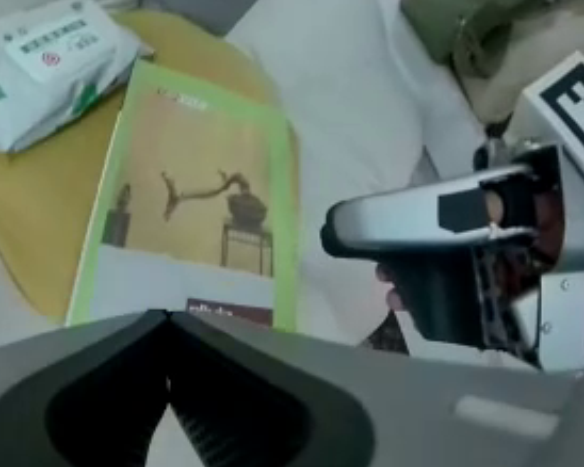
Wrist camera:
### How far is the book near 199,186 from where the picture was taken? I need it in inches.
9.2 inches

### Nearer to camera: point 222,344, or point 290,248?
point 222,344

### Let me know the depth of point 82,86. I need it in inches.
8.5 inches

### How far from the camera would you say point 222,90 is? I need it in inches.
10.8 inches

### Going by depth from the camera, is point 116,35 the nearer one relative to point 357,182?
yes

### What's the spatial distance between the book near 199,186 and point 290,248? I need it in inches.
3.6 inches

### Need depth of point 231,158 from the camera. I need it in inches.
10.2 inches

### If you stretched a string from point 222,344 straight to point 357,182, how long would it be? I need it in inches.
13.8 inches

